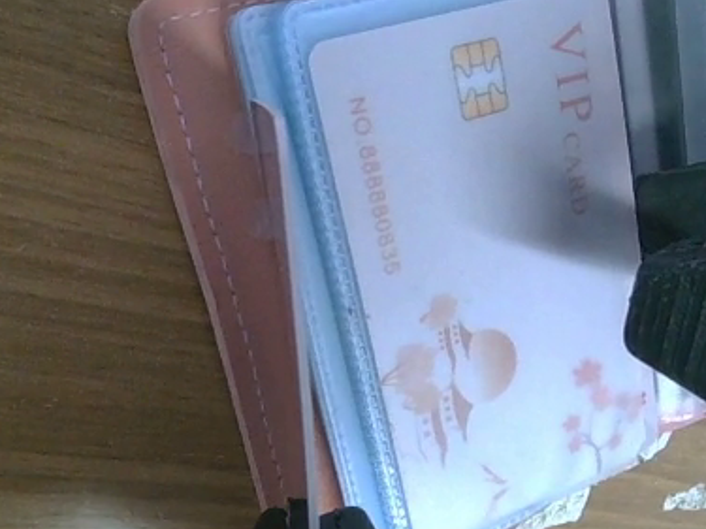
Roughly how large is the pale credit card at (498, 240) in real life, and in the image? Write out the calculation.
Actual size ≈ 8.6 cm
Edges: (454, 11), (549, 499)
Size in pixels = √((549 - 454)² + (499 - 11)²) = 497 px
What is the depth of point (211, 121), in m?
0.11
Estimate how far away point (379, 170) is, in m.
0.11
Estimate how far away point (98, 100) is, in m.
0.10
